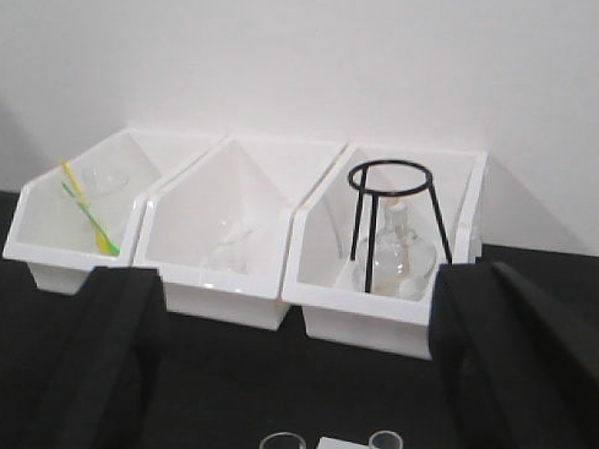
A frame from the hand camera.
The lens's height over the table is 0.370 m.
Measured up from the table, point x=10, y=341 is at 0.000 m.
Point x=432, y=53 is 0.223 m above the table.
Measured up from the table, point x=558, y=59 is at 0.217 m.
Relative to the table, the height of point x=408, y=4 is 0.276 m.
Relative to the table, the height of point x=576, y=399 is 0.312 m.
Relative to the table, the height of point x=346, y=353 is 0.000 m.
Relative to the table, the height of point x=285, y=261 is 0.078 m.
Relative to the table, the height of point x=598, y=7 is 0.268 m.
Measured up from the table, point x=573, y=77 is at 0.198 m.
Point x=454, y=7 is 0.271 m above the table.
